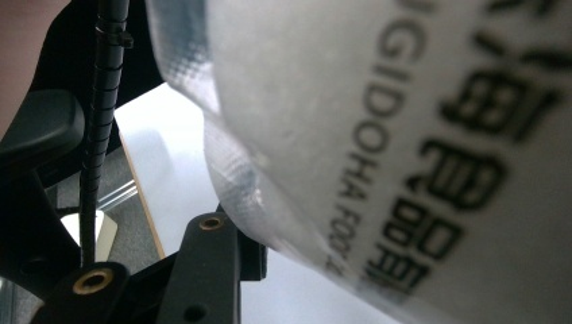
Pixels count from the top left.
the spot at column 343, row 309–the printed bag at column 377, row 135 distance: 16.4 centimetres
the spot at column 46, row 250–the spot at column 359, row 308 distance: 29.4 centimetres
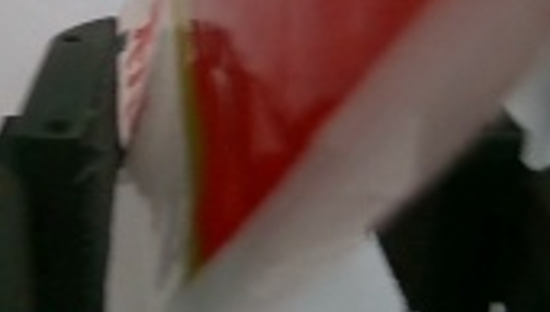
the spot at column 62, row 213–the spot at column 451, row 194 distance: 4.4 centimetres
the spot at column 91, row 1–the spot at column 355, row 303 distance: 12.8 centimetres
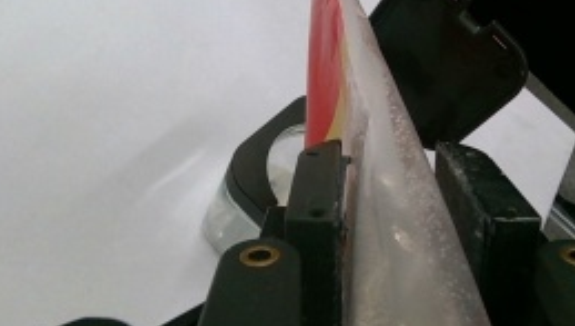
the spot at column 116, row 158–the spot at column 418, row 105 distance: 17.3 centimetres
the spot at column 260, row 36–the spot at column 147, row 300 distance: 20.0 centimetres
